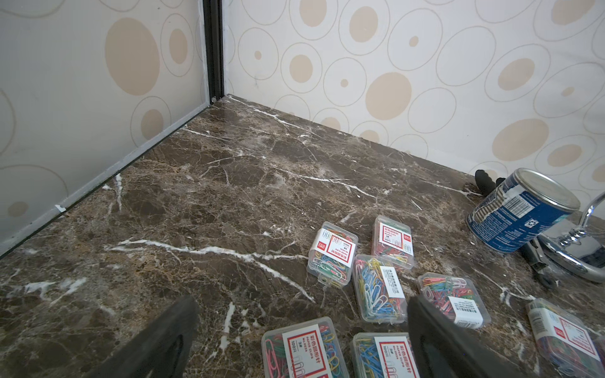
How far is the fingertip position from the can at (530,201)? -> The fingertips are 408 millimetres from the can at (530,201).
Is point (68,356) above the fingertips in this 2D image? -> No.
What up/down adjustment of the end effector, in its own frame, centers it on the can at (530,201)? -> For the arm to point straight at the can at (530,201), its up/down shift in the gripper's frame is 70 millimetres down.
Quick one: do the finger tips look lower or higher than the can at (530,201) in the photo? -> In the photo, the finger tips appear lower than the can at (530,201).
